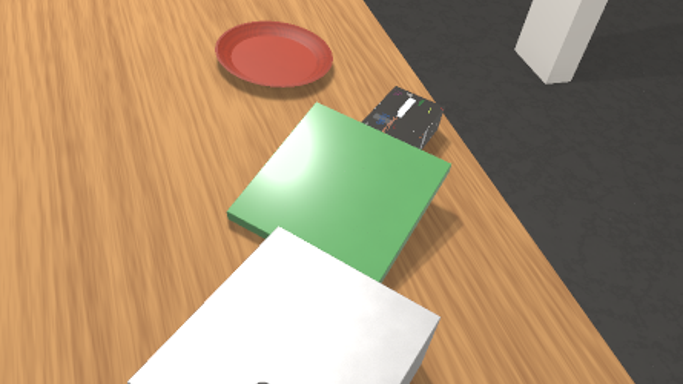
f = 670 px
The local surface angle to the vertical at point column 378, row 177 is 78 degrees.
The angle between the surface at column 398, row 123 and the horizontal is 0 degrees.
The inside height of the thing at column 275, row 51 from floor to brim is 0.9 cm.
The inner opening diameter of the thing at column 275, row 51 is 13.4 cm.
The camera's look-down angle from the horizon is 44 degrees.
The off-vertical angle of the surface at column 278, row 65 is 90 degrees.
